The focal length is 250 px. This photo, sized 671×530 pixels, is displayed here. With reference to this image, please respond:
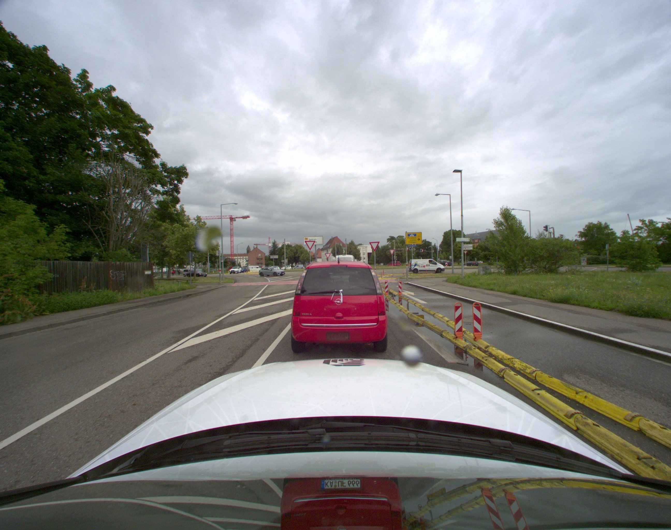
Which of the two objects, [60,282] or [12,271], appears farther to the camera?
[60,282]

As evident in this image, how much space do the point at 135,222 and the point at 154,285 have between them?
14.7 feet

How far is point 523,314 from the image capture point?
7010 millimetres

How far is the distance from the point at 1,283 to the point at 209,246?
27105 mm

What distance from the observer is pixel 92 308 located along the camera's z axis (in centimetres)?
1072

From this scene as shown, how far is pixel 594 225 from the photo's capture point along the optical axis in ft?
226

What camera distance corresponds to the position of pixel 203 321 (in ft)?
24.2

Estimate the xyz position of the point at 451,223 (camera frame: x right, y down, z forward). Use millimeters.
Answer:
(13338, -4716, 30150)

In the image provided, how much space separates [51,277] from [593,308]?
17541 millimetres

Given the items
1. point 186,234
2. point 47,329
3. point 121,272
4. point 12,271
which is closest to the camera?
point 47,329

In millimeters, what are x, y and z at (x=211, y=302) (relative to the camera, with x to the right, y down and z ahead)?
(-6006, 1807, 11730)

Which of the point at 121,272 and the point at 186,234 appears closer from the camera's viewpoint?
the point at 121,272

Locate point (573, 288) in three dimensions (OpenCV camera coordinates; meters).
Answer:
(9.18, 0.98, 9.88)

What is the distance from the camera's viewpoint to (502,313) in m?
7.68

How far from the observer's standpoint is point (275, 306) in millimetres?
9616

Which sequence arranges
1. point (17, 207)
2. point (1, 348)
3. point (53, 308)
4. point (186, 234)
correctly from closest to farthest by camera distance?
point (1, 348) → point (53, 308) → point (17, 207) → point (186, 234)

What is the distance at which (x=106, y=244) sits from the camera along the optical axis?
17.6 meters

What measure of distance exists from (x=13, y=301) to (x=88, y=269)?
4.39 m

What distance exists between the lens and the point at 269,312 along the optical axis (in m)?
8.40

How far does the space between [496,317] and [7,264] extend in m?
15.3

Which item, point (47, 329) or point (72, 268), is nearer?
point (47, 329)

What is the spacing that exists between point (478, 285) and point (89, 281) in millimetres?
19365

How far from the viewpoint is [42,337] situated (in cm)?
630
